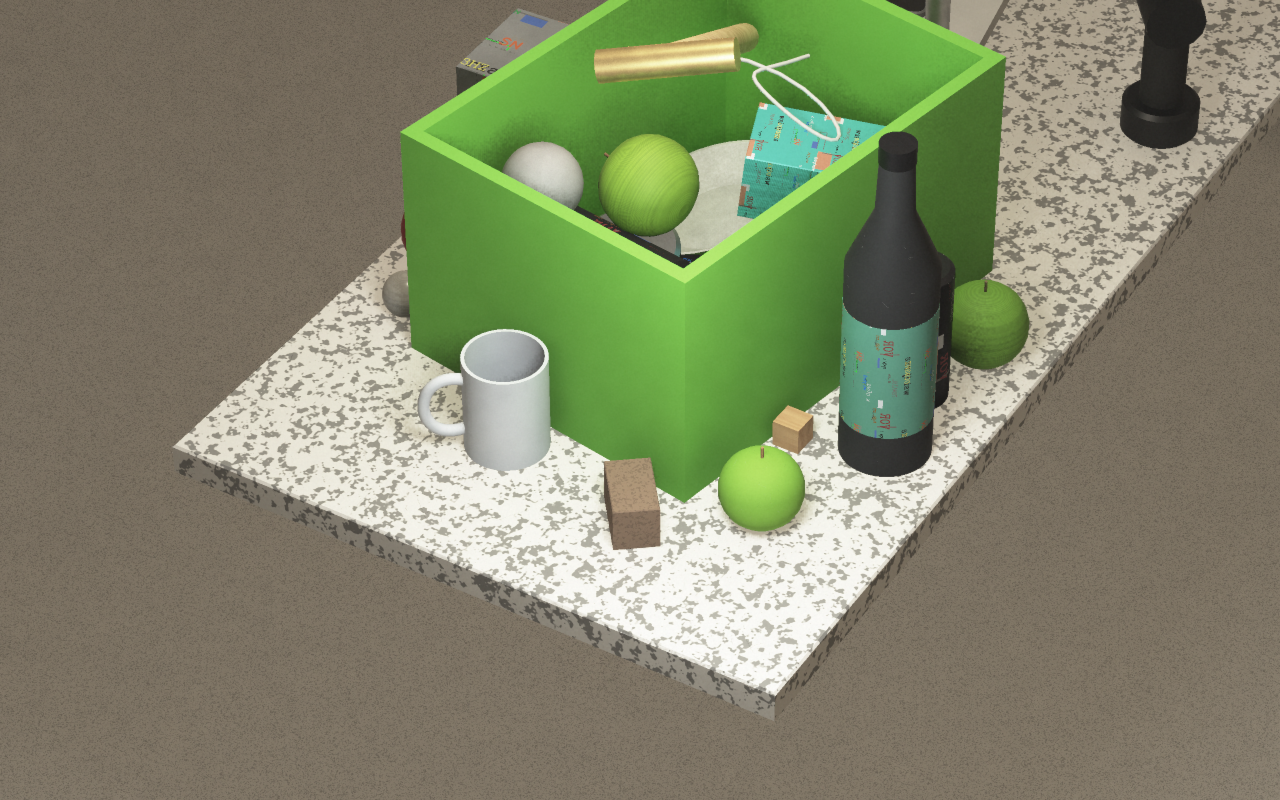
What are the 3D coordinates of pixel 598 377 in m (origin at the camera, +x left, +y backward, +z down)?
(0.033, -3.161, -0.018)

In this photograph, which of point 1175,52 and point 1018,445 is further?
point 1018,445

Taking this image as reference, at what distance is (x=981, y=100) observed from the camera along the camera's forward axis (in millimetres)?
3257

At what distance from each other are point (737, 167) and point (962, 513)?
1.013 meters

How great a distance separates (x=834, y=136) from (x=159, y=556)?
1271mm

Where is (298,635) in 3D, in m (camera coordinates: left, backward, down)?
(0.359, -4.195, 0.247)

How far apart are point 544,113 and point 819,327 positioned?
0.981ft

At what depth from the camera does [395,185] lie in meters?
4.810

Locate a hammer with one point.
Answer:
(677, 56)

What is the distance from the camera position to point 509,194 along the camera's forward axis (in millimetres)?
3122

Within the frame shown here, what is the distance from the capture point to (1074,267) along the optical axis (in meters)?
3.400

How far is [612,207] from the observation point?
3.175 meters

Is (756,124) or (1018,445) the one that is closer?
(756,124)

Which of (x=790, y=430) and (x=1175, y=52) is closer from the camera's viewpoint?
(x=790, y=430)

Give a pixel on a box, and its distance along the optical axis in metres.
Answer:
(632, 503), 3.105 metres

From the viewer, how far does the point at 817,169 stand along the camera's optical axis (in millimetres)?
3257

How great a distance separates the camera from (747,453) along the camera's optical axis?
10.226 ft

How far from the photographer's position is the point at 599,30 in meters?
3.309

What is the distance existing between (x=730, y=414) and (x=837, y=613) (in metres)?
0.197
